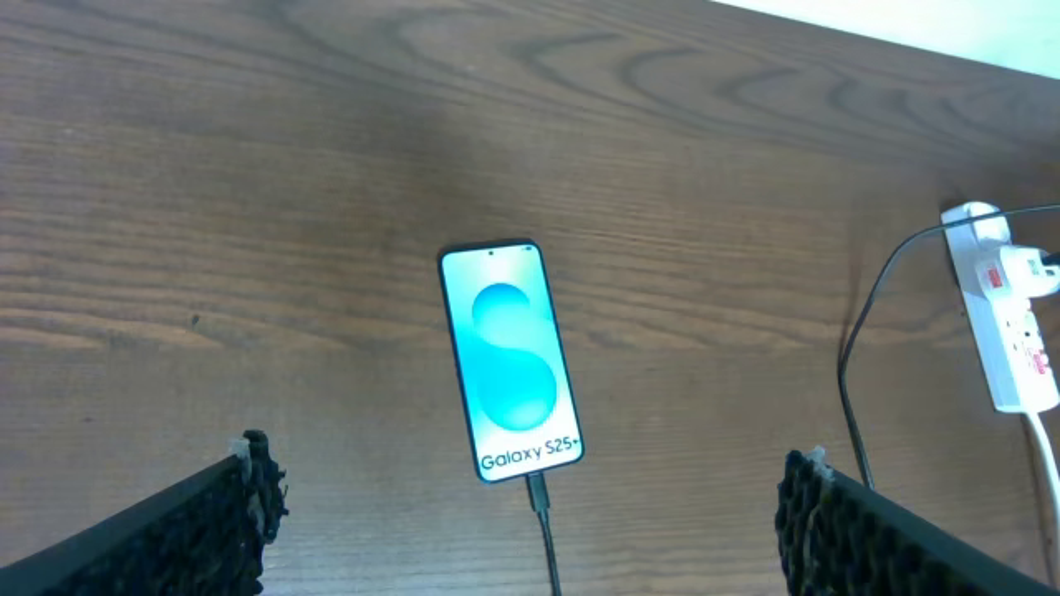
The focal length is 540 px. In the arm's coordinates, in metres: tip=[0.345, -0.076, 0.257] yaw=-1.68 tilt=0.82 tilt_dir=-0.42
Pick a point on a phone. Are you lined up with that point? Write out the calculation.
Phone: at (524, 429)
Spot straight below the gripper: (402, 476)
Error right in the picture ~ 0.076 m
Error up in the picture ~ 0.030 m
Picture right, in the arm's axes = (cos(yaw), sin(yaw)) = (cos(-1.68), sin(-1.68)) = (-0.109, -0.994)
Picture up, in the arm's axes = (-sin(yaw), cos(yaw)) = (0.994, -0.109)
Move = error right * picture right + error up * picture up = 0.076 * (-0.109, -0.994) + 0.030 * (0.994, -0.109) = (0.022, -0.079) m
Target = tip + move = (0.345, -0.076) + (0.022, -0.079) = (0.367, -0.155) m
Distance to move = sqrt(0.022**2 + (-0.079)**2) = 0.082 m
Lined up (within 0.02 m)? 0.082 >= 0.02, so no
